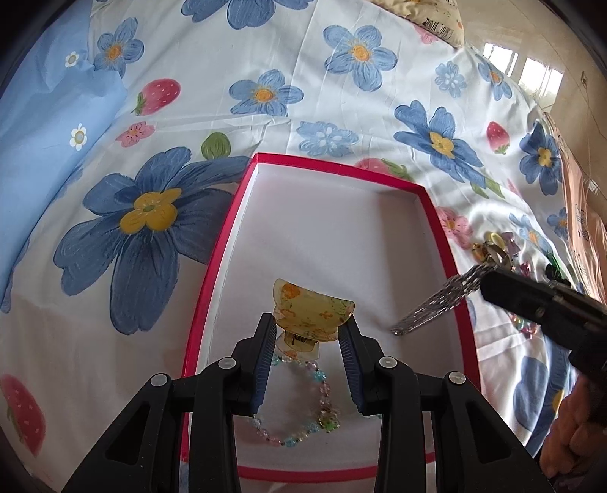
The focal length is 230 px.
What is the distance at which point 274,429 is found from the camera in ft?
0.409

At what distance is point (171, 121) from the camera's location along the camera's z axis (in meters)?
0.329

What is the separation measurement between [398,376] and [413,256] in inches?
7.31

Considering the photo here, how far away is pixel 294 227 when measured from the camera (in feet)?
0.738

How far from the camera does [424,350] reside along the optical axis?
0.566 feet

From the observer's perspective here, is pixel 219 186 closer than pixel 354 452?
No

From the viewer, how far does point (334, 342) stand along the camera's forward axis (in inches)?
6.65

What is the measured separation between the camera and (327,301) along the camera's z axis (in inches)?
4.51

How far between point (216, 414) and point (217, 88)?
51.8 cm

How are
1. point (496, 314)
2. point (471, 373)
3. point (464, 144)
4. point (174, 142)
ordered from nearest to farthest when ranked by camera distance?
point (471, 373), point (496, 314), point (174, 142), point (464, 144)

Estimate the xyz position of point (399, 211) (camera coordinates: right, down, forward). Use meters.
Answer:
(0.113, -0.059, 0.266)

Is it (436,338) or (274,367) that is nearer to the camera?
(274,367)

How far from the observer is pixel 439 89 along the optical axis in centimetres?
41.3

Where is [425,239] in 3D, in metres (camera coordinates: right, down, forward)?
(0.137, -0.024, 0.246)

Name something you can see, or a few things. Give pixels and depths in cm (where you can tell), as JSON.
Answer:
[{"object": "red-rimmed box", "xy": [224, 266], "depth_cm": 18.4}, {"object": "pastel bead bracelet", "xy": [304, 432]}]

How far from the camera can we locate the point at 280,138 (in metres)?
0.353

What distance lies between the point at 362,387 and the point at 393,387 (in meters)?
0.011

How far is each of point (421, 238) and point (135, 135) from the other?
19.56 inches
